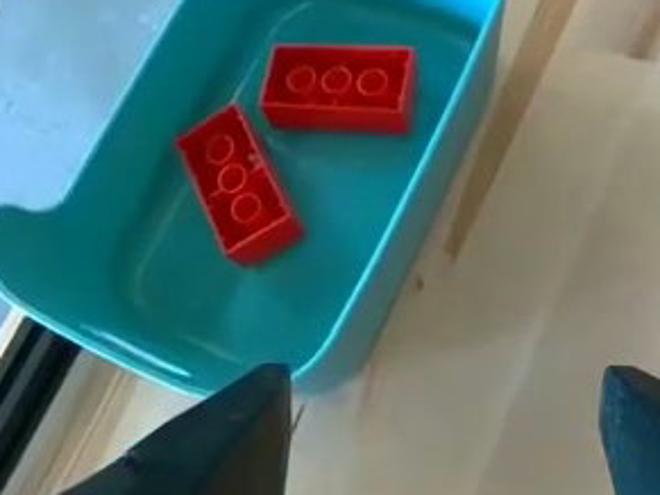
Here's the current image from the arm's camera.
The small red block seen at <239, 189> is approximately thirty-one millimetres in width.
